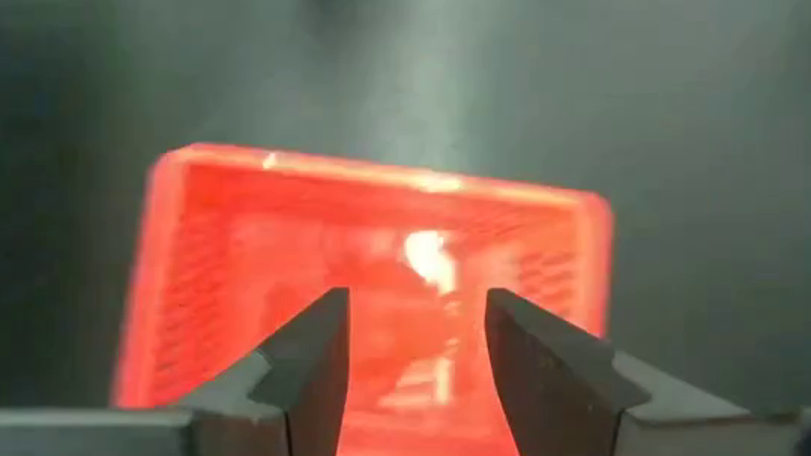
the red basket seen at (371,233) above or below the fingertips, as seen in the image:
above
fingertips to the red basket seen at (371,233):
4.9 in
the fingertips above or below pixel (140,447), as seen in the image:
above
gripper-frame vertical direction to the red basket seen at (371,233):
down
